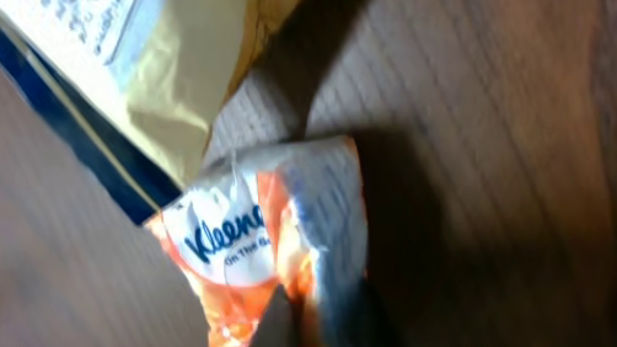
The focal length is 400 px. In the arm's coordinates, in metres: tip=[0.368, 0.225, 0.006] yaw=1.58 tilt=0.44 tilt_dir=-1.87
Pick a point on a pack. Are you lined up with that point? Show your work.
Pack: pixel (246, 251)
Going straight down, the gripper lands at: (338, 280)
Error right in the image ≈ -0.014 m
Error up in the image ≈ 0.016 m
Image right, in the arm's axes = (cos(yaw), sin(yaw)) = (cos(1.58), sin(1.58)) = (-0.009, 1.000)
Image up, in the arm's axes = (-sin(yaw), cos(yaw)) = (-1.000, -0.009)
Move = error right * image right + error up * image up = -0.014 * (-0.009, 1.000) + 0.016 * (-1.000, -0.009) = (-0.016, -0.014) m
New position = tip + move = (0.368, 0.225) + (-0.016, -0.014) = (0.352, 0.211) m
Length of the move = sqrt((-0.016)^2 + (-0.014)^2) = 0.021 m
Lined up (within 0.02 m)? 0.021 >= 0.02, so no
